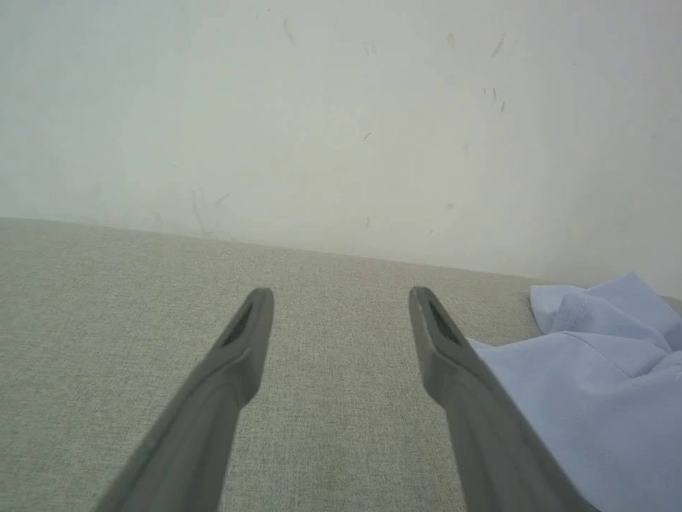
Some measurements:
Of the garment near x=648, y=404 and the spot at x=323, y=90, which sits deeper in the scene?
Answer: The spot at x=323, y=90.
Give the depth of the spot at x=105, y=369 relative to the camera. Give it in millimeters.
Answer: 223 millimetres.
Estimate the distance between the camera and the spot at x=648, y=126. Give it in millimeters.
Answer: 499 millimetres.
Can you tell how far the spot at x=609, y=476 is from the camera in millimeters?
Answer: 176 millimetres.
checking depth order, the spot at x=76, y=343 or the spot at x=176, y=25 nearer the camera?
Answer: The spot at x=76, y=343.
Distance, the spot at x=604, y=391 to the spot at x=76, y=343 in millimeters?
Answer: 342 millimetres.
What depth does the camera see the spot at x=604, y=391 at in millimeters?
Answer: 195 millimetres.
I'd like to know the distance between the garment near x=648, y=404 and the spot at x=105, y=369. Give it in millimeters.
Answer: 328 millimetres.
